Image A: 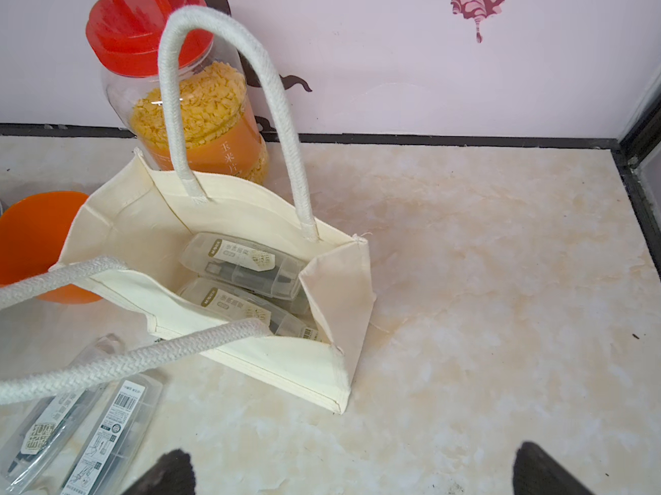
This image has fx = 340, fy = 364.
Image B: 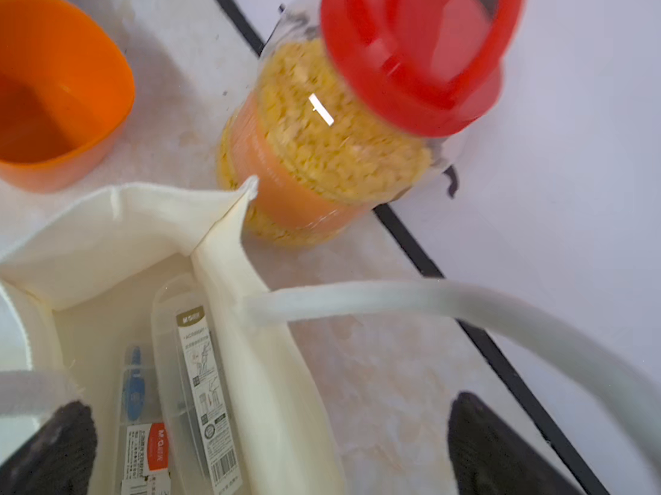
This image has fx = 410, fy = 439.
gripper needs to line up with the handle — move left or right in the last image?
Right.
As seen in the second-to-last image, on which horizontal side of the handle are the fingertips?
Right.
